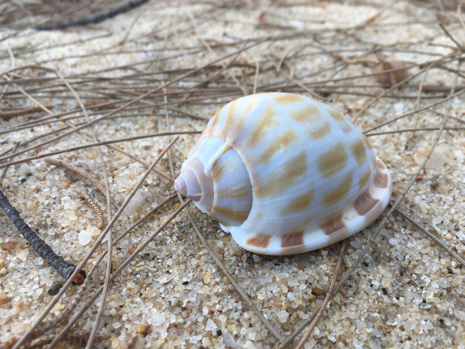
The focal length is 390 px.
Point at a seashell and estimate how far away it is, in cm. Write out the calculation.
Location: (284, 174)
Opposite edges: (187, 158), (390, 191)
Size in pixels = √((390 − 187)² + (191 − 158)²) = 206 px
True size ≈ 5.6 cm
Depth = focal length × true size / size in pixels = 390 × 5.6 / 206 = 10.6 cm
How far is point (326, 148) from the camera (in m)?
0.104
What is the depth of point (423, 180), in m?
0.139
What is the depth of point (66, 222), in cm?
12.2
